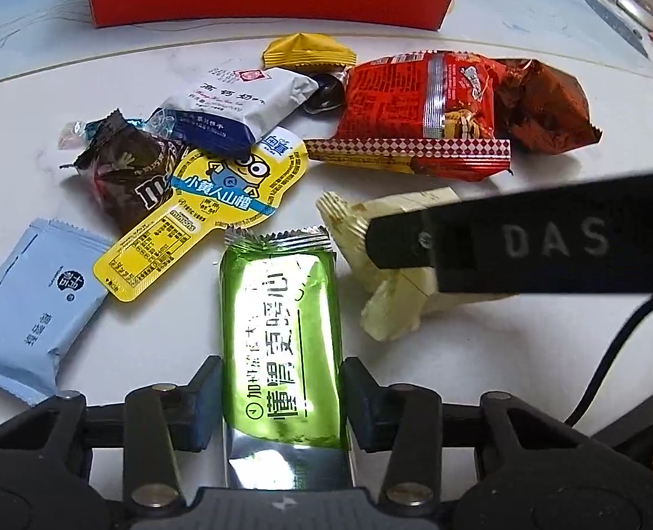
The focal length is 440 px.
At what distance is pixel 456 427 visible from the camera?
0.098 m

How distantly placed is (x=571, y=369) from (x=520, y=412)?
0.148 meters

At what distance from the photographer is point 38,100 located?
0.714 feet

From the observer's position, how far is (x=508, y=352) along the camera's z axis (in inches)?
7.91

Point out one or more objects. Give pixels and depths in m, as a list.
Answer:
- green packet [279, 329]: 0.151 m

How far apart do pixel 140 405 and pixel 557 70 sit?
291 millimetres

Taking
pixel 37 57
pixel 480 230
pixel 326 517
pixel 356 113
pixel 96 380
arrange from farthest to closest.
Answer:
pixel 37 57 > pixel 356 113 > pixel 96 380 > pixel 480 230 > pixel 326 517

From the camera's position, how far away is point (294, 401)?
13.8cm

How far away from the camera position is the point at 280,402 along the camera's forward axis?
138 mm

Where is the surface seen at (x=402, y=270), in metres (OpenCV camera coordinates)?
(0.025, 0.002, 0.144)

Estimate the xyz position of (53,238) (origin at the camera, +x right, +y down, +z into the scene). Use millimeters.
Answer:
(-124, -12, 171)

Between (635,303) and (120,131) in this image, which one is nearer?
(120,131)

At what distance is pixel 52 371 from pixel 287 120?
0.182 metres

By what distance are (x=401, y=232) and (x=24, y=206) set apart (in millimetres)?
186

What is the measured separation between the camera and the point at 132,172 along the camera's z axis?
0.175m

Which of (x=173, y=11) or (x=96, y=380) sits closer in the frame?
(x=96, y=380)

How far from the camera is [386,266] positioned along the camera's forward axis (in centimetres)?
14.6

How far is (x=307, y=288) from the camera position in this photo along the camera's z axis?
0.528 ft
